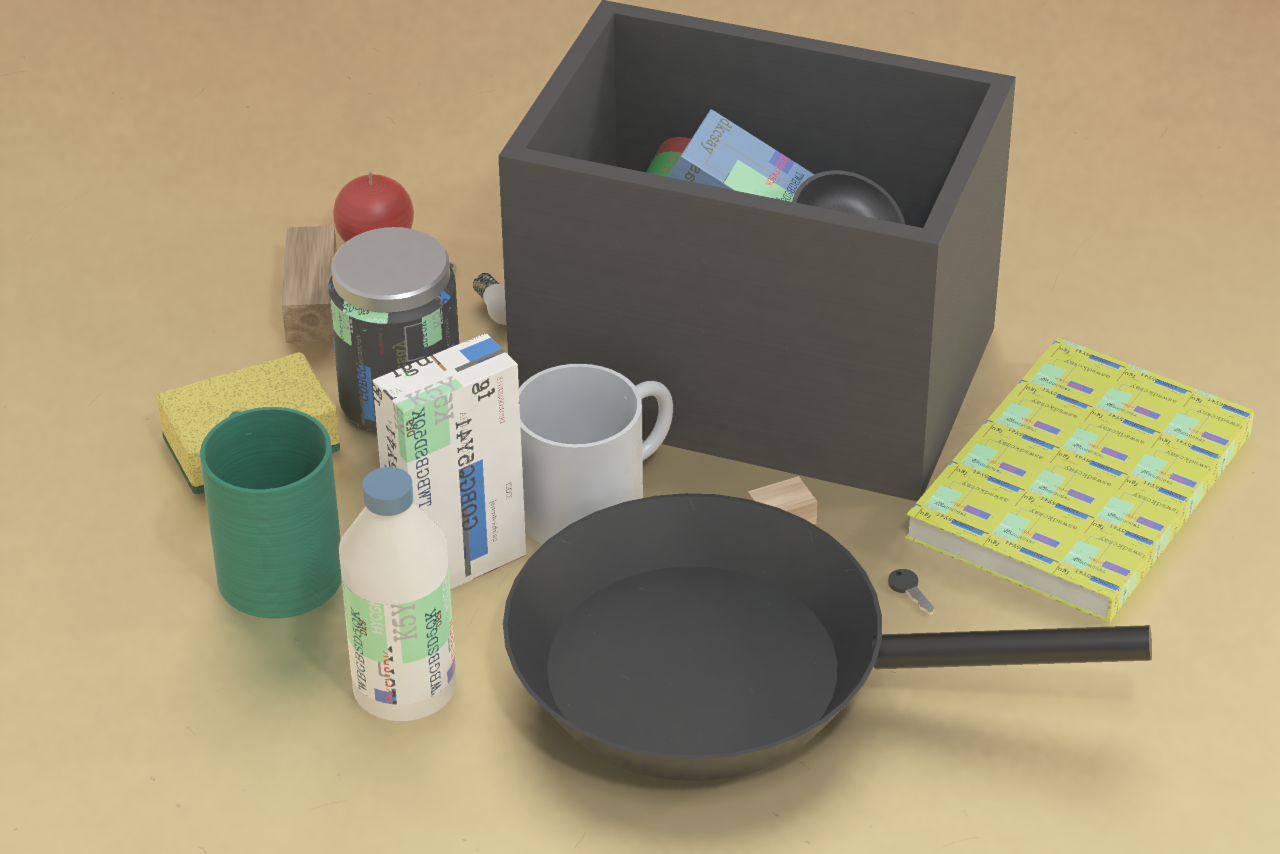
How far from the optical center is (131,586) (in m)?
2.00

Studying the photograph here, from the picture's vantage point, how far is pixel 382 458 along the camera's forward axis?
1.94 meters

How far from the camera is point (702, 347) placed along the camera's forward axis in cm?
203.9

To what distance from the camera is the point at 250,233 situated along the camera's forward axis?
2.30 meters

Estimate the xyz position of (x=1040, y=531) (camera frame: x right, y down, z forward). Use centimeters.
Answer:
(26.6, 6.9, 200.4)

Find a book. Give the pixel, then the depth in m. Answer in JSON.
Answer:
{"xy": [1080, 478], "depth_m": 2.044}

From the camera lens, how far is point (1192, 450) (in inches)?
81.29

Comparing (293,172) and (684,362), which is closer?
(684,362)

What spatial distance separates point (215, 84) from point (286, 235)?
0.27m

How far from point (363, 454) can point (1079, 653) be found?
1.755 feet

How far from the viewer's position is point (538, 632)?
194.3 cm

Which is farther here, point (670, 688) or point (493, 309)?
point (493, 309)

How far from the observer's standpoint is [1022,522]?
2011 millimetres

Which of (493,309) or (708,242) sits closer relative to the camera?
(708,242)

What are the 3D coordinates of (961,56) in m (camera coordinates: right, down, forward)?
(0.263, -0.303, 2.472)

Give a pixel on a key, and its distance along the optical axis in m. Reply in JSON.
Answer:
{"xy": [909, 588], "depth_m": 1.990}

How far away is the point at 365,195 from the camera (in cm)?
224.2

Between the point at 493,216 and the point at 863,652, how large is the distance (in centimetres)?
56.5

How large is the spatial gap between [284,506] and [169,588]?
5.22 inches
